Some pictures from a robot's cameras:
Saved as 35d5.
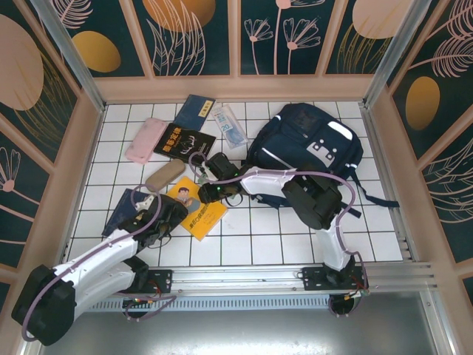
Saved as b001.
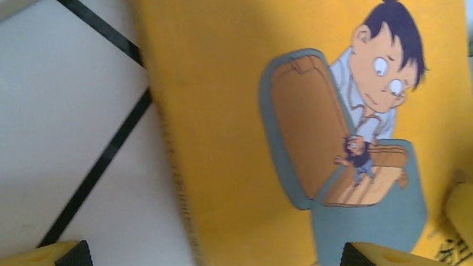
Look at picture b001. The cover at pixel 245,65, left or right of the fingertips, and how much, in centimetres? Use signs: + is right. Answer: +0.9
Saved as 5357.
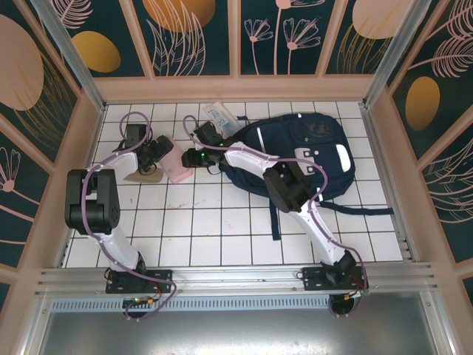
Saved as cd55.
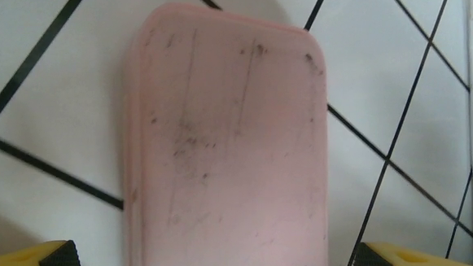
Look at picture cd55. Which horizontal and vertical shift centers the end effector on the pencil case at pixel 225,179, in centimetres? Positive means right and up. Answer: (+0.4, +0.5)
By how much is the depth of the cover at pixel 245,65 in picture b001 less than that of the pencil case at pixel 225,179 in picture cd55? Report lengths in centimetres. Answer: 2.3
